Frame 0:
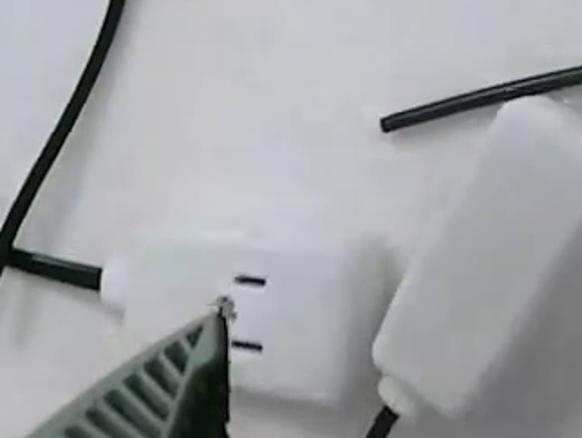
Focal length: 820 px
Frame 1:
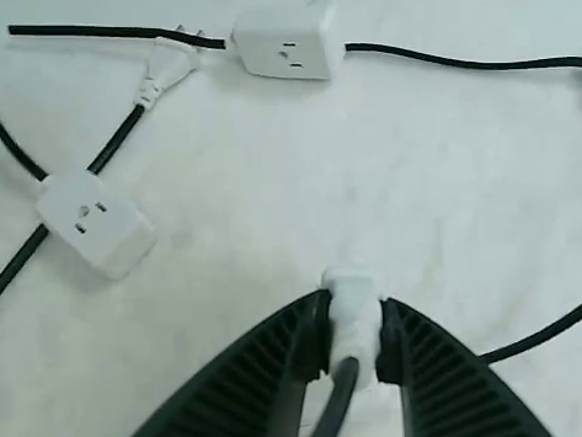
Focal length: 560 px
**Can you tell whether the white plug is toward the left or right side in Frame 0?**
right

